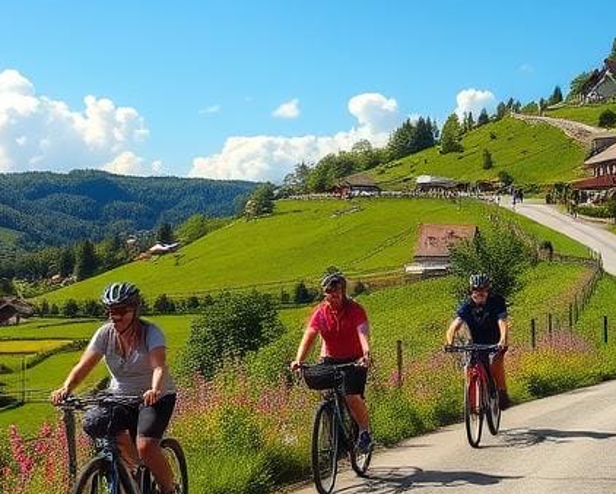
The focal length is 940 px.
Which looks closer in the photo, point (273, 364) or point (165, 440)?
point (165, 440)

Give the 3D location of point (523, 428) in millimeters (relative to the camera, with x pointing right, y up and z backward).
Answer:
(3147, -2645, -13759)

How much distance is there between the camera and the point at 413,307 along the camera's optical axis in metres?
55.8

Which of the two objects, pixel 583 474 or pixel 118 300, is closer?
pixel 118 300

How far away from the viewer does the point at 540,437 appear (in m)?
12.9

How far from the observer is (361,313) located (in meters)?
10.4

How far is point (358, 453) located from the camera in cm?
1067

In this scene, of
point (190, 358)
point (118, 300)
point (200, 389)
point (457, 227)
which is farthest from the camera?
point (457, 227)

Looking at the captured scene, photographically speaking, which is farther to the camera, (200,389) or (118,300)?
(200,389)

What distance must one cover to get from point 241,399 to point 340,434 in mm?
2104

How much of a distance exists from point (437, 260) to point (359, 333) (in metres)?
66.7

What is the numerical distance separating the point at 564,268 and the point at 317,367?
41.8 meters

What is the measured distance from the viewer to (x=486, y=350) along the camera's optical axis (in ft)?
40.7

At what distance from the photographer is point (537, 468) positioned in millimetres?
10799

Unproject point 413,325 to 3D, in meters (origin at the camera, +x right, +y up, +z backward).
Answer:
(5.32, -3.86, -47.15)

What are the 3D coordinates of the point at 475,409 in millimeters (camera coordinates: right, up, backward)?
(2216, -2138, -12504)

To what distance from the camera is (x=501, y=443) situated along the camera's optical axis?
12.6m

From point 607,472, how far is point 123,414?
5609mm

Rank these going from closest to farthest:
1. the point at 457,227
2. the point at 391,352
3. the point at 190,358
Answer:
1. the point at 391,352
2. the point at 190,358
3. the point at 457,227

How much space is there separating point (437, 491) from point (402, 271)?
67.9m

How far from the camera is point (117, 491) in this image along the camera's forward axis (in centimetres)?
747

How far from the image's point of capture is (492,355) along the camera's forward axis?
41.2 feet

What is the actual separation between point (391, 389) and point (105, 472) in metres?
8.74
